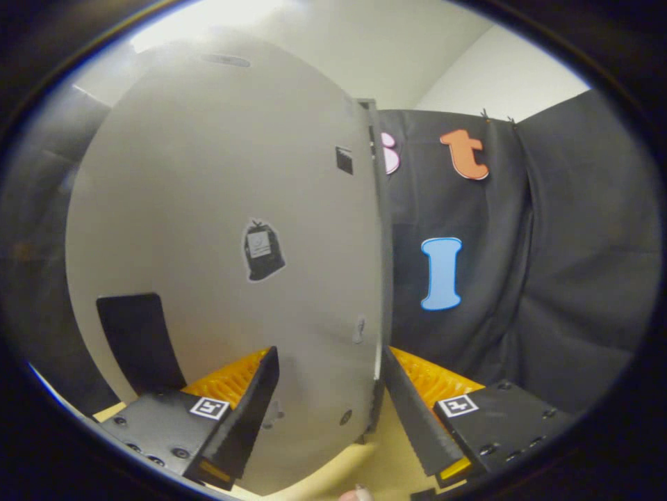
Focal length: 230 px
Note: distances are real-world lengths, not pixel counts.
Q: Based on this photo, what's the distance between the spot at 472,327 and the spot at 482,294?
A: around 16.0 cm
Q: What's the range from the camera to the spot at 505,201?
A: around 69.7 cm
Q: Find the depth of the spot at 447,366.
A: around 77.2 cm
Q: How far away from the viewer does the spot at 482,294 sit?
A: around 73.4 cm
